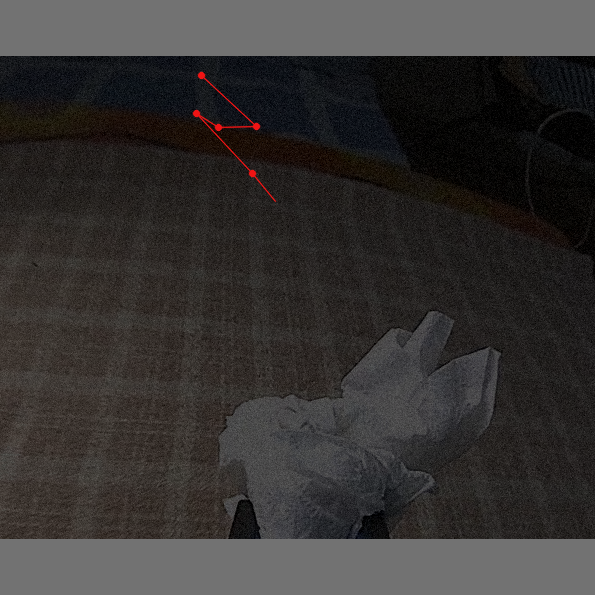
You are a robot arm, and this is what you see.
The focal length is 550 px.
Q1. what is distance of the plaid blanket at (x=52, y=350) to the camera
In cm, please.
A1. 27.3 centimeters

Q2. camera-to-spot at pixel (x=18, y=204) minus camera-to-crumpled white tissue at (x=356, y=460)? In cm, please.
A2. 24.7 centimeters

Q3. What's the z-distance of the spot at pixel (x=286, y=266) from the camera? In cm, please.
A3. 38.2 centimeters

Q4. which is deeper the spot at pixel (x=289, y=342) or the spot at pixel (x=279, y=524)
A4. the spot at pixel (x=289, y=342)

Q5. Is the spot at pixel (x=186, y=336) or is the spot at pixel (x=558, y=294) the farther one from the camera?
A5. the spot at pixel (x=558, y=294)

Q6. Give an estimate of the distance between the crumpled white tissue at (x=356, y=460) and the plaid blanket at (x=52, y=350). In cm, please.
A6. 21.3 centimeters

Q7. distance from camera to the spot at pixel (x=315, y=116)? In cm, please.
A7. 70.3 centimeters

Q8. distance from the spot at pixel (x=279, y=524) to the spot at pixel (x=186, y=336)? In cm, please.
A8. 20.9 centimeters

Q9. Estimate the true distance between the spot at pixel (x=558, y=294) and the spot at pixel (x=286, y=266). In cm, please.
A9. 26.6 centimeters

